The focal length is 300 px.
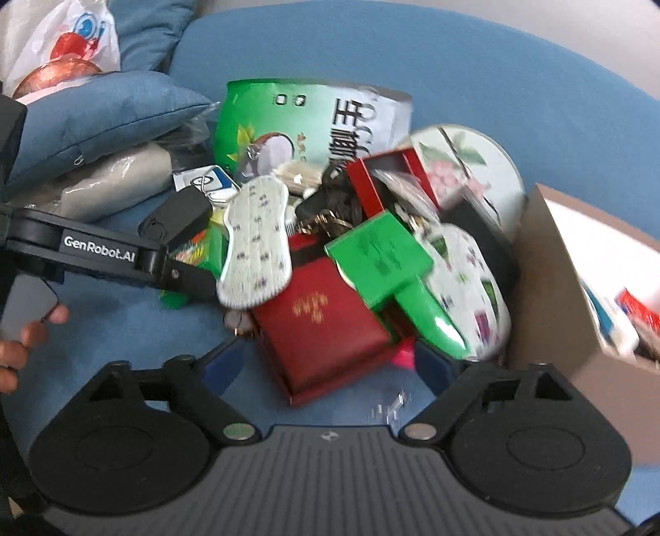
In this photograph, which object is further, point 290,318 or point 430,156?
point 430,156

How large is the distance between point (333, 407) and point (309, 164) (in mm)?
313

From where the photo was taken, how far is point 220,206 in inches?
13.90

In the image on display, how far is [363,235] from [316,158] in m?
0.222

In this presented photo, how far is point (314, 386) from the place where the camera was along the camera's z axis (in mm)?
180

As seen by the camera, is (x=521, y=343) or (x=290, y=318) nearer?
(x=290, y=318)

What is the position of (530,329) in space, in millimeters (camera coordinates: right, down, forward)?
(161, 49, 210)

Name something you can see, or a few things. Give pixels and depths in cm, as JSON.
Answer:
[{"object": "round floral tin", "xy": [466, 164], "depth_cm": 35.2}, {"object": "brown cardboard box", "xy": [552, 288], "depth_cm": 18.9}, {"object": "blue cushion", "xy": [103, 116], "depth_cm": 23.5}, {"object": "green carton", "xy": [379, 255], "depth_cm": 22.6}, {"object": "dark red gift box", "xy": [321, 326], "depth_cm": 19.3}, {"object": "green coconut bag", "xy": [305, 119], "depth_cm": 39.4}]

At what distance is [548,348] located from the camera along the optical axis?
166mm

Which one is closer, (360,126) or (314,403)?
(314,403)

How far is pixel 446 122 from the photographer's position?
0.346 m

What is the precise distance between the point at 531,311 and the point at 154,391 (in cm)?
26.6

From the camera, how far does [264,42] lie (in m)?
0.415

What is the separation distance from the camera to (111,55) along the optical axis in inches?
16.61

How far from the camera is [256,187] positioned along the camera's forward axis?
0.341 m

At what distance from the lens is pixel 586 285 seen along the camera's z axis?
26.3 cm

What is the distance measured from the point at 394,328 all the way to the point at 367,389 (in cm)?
4.7

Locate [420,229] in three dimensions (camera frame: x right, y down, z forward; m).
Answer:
(0.081, -0.037, 0.274)
